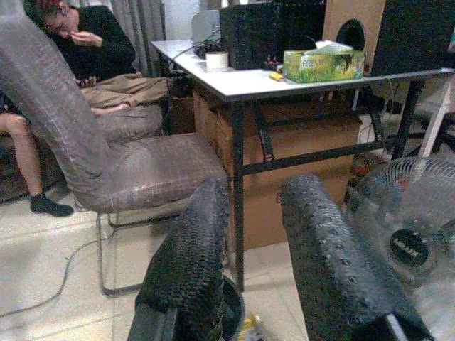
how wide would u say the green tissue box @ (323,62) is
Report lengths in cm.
It measures about 8.4 cm.

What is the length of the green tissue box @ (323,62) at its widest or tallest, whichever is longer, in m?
Somewhere around 0.205 m.

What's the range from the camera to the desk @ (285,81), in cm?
75.8 cm, roughly.

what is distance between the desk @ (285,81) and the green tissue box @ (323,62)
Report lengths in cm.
Best guess: 10.2 cm.

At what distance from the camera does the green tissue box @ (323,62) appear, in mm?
720 mm, roughly.

